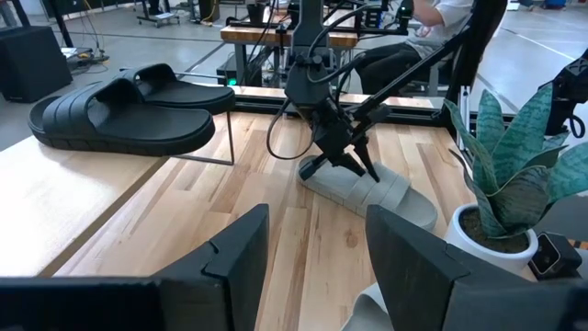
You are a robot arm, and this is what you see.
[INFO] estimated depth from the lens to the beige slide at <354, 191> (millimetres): 483
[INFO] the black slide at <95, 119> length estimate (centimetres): 23.9
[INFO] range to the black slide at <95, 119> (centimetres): 37.0
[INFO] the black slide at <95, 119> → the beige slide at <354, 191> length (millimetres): 377
